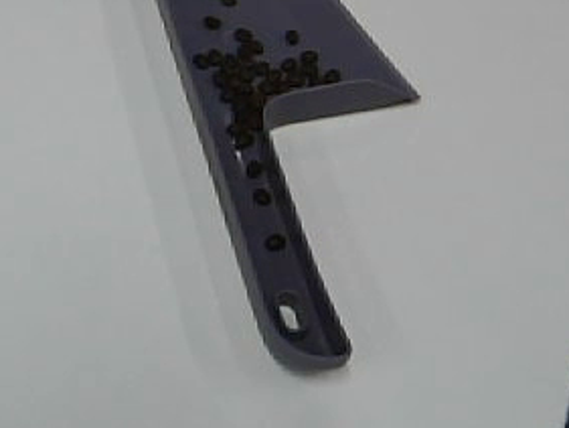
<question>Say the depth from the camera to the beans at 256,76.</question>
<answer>Approx. 49.5cm.</answer>
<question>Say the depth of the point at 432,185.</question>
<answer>Approx. 46.9cm.</answer>
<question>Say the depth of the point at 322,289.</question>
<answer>Approx. 41.4cm.</answer>
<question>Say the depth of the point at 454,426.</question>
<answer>Approx. 40.2cm.</answer>
